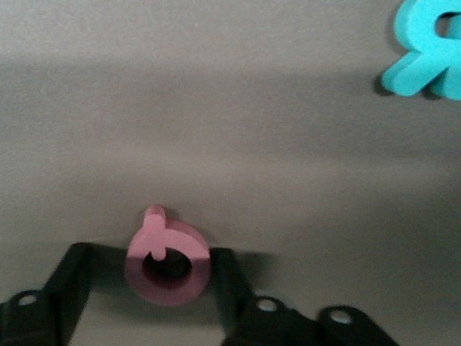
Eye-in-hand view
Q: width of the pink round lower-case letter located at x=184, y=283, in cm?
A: 3
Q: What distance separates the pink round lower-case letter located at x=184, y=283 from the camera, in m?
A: 0.14
